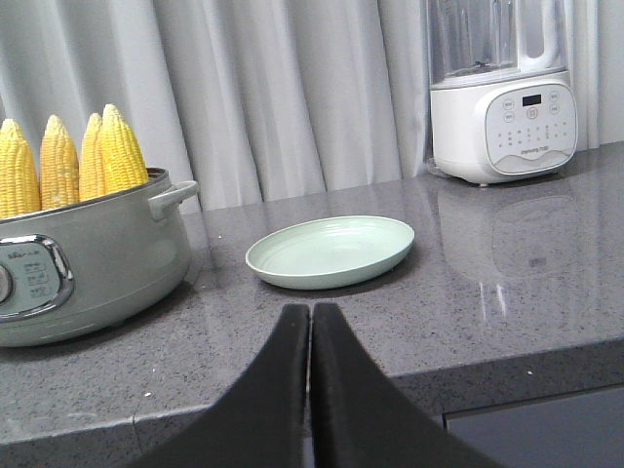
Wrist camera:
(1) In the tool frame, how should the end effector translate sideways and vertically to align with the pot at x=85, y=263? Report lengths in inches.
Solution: Left 8.1 inches, then down 5.1 inches
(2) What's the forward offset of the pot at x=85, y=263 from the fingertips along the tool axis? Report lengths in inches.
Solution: Approximately 12.1 inches
